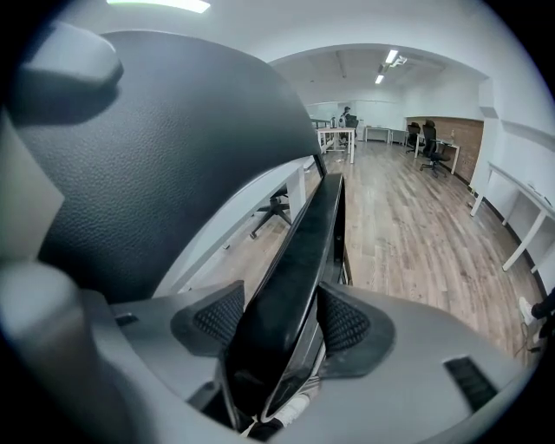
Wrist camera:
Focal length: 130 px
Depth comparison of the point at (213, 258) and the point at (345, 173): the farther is the point at (345, 173).
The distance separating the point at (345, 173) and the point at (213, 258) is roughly 2.48 m.
